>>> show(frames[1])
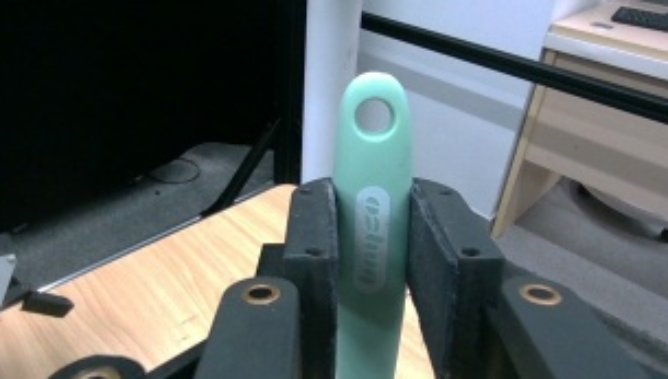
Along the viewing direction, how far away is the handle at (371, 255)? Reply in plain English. 4.3 inches or so.
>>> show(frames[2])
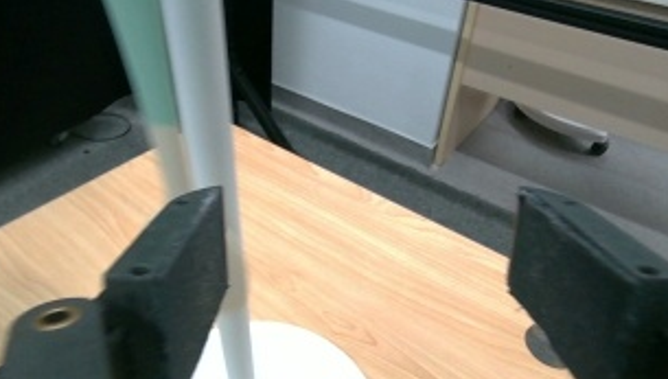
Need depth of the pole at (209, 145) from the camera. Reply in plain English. Close to 7.0 inches.
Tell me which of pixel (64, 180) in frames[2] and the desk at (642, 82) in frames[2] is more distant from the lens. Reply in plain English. That's pixel (64, 180) in frames[2].
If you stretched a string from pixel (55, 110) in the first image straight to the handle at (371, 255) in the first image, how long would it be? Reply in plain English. Looks like 59.6 inches.
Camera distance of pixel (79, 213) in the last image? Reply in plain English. The depth is 21.9 inches.
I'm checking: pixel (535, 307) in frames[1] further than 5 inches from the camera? nope
